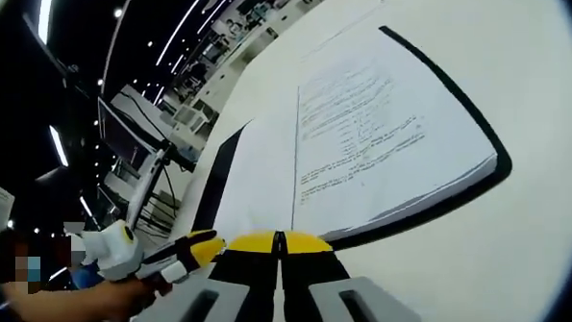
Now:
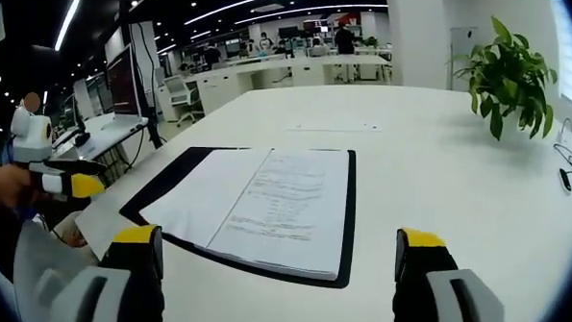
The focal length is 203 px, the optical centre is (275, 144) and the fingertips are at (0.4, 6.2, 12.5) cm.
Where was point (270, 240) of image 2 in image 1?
[374, 172]
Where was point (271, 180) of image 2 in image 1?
[320, 105]
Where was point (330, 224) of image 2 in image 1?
[433, 96]
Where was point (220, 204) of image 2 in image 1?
[279, 177]
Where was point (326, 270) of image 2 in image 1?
[478, 163]
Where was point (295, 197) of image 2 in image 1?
[363, 101]
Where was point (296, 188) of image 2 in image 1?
[356, 93]
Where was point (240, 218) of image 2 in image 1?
[313, 173]
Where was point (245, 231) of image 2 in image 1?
[330, 185]
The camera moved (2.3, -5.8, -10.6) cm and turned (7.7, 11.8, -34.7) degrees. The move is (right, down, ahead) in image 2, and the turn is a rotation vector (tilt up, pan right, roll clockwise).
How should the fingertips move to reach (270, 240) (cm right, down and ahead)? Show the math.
Match in image 1: (374, 172)
Lens distortion: too large to triangulate
Depth ≈ 25.7 cm
Right of the camera ≈ -0.7 cm
Down from the camera ≈ 13.3 cm
Offset = (right, down, depth) - fingertips = (-0.7, 13.3, 25.7) - (0.4, 6.2, 12.5) = (-1.1, 7.1, 13.2) cm
Would the fingertips close on that exact spot? no
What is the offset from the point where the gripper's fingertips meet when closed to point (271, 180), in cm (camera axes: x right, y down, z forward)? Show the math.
Match in image 1: (320, 105)
Lens distortion: small
Without the rotation = (320, 105) rotated by (-7.7, -11.8, 34.7) degrees = (285, 151)
Parallax in y = 151 - 180 = -29 px
Pixels from centre = 151 - 144 = 7 px
Depth = (focal length × move down - pixels from centre × move ahead) / parallax = (203 × (-5.8) - 7 × (-10.6)) / (-29) = (-1177.4 - (-74.2)) / (-29) = -1103.2 / (-29) = 38.0 cm
Right of the camera = (x - centre x) × depth / focal length = (271 - 275) × 38.0 / 203 = -0.7 cm
Down from the camera = (y - centre y) × depth / focal length = (180 - 144) × 38.0 / 203 = 6.7 cm
Offset = (right, down, depth) - fingertips = (-0.7, 6.7, 38.0) - (0.4, 6.2, 12.5) = (-1.1, 0.5, 25.5) cm
Would the fingertips close on that exact spot? no
